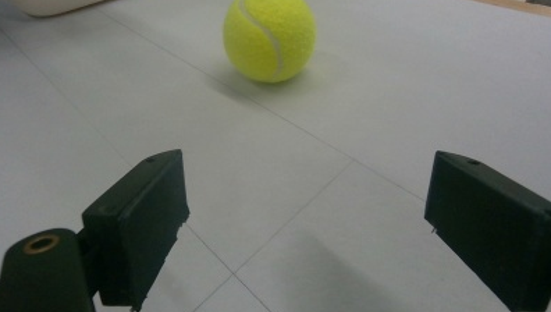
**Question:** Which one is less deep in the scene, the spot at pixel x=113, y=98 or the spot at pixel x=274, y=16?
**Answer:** The spot at pixel x=274, y=16.

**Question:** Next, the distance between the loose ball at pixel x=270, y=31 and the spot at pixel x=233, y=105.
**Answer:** 5.7 centimetres.

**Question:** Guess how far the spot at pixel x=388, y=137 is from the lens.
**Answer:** 19.0 centimetres.

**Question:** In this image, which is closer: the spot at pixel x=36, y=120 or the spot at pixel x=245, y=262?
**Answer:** The spot at pixel x=245, y=262.

